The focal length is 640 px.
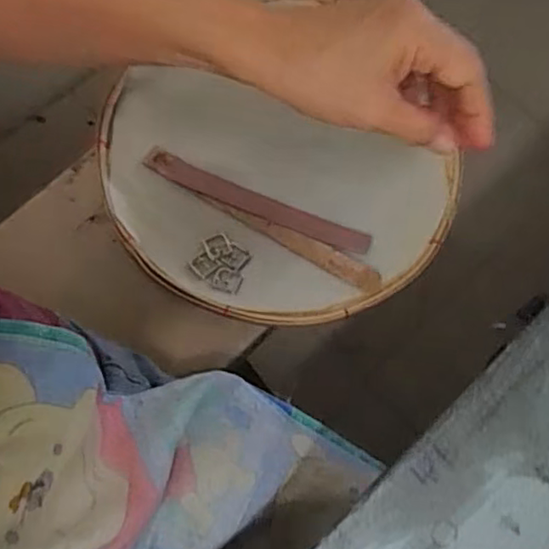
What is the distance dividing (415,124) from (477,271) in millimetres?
806

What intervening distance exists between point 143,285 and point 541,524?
389mm

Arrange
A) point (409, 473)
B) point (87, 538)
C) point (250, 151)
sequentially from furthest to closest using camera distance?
point (250, 151), point (87, 538), point (409, 473)

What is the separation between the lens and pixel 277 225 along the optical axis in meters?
0.605

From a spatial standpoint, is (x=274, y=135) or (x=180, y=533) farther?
(x=274, y=135)

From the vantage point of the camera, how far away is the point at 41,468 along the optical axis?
1.157 ft

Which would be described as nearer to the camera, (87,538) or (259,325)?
(87,538)

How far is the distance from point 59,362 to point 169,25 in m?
0.190

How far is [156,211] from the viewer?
607 millimetres

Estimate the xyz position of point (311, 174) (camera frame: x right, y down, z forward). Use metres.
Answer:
(0.036, -0.093, 0.622)

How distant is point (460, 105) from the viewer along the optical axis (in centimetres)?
37.2

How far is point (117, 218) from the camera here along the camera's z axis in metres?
0.596

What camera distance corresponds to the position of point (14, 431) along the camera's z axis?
0.341 meters

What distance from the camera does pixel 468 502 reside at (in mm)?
310

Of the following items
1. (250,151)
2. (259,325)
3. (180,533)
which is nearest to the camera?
(180,533)

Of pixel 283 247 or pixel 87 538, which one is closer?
pixel 87 538

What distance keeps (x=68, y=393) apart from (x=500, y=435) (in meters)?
0.239

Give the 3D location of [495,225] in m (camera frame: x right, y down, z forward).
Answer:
(0.392, -0.086, 1.138)

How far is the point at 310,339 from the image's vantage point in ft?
3.755

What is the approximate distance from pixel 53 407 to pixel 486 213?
3.084 feet

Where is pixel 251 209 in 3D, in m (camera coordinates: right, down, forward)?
(-0.021, -0.059, 0.611)

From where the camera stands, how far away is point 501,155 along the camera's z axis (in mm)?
1137

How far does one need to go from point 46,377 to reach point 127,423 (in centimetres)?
9.4
